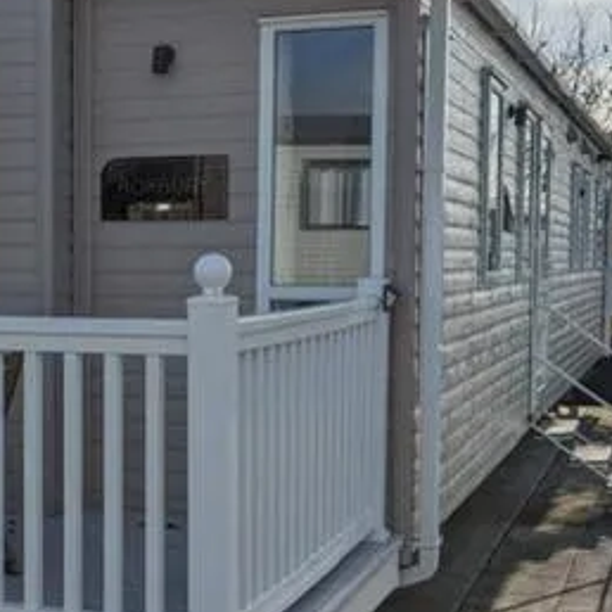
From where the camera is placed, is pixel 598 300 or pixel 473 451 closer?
pixel 473 451

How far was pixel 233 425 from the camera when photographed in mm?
3054

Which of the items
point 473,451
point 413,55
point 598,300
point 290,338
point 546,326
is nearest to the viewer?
point 290,338

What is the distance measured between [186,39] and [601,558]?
3758 millimetres

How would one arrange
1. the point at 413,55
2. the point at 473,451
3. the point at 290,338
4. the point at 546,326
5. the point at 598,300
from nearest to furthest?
the point at 290,338 → the point at 413,55 → the point at 473,451 → the point at 546,326 → the point at 598,300

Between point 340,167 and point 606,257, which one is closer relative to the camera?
point 340,167

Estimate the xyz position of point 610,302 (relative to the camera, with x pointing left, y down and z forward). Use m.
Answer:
(-3.90, -0.04, 16.52)

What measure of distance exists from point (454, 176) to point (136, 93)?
6.20 ft

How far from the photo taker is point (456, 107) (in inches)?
253

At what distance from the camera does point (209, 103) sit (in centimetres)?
518

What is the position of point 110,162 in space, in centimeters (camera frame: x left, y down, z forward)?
(82, -60, 530)

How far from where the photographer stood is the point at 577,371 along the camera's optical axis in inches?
579

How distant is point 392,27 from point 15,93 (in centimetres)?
152

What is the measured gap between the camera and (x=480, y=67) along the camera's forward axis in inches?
279

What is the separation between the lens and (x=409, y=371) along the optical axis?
5107mm

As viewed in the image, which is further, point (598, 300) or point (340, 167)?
point (598, 300)

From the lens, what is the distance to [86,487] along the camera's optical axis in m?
5.21

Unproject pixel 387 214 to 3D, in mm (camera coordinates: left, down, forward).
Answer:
(-317, -356, 4999)

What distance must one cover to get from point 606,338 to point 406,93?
37.0 feet

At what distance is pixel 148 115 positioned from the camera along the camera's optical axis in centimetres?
525

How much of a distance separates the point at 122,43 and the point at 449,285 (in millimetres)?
2054

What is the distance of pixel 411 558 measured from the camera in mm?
5282

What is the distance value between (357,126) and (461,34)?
5.25 feet
